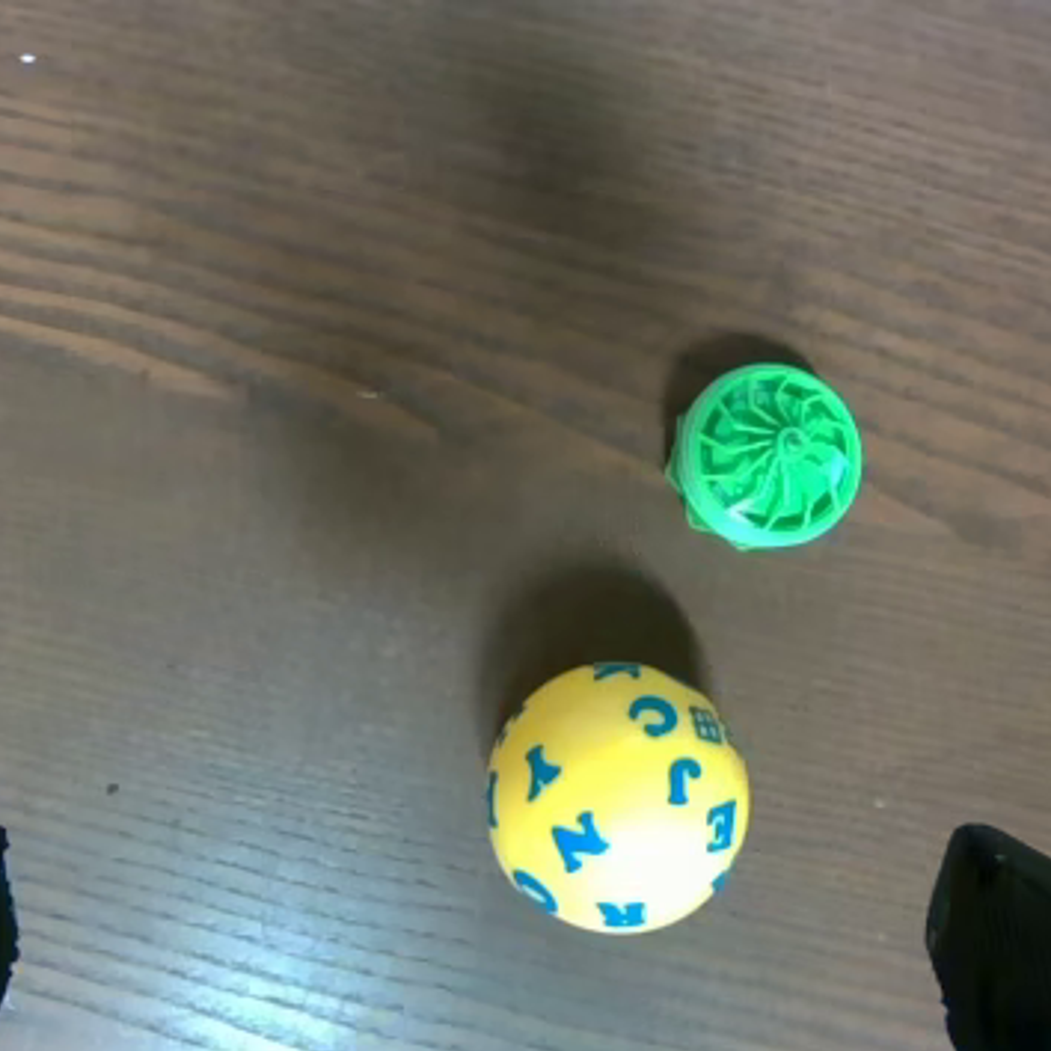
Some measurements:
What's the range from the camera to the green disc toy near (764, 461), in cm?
26.4 centimetres.
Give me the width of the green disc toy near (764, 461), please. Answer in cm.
5.2 centimetres.
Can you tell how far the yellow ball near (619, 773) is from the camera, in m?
0.219 metres.
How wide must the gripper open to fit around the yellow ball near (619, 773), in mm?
61 millimetres.
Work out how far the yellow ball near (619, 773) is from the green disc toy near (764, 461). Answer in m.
0.099 metres.
